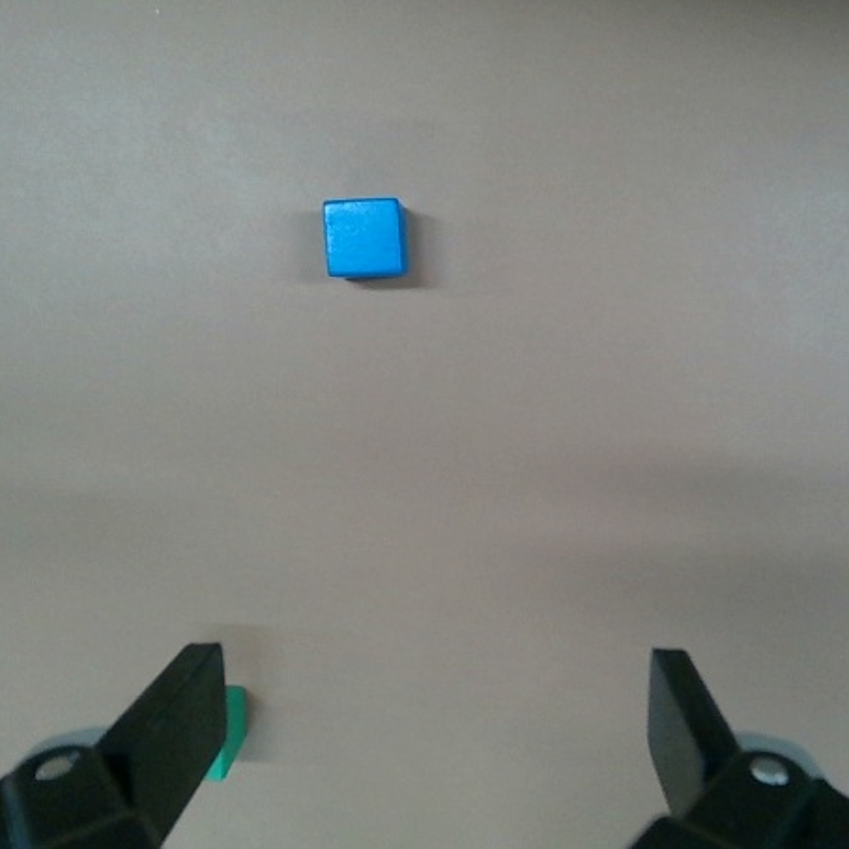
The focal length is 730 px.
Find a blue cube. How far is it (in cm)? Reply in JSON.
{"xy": [361, 236], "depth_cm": 47.9}
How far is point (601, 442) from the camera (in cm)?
55.5
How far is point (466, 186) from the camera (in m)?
0.52
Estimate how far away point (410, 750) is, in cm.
59.4
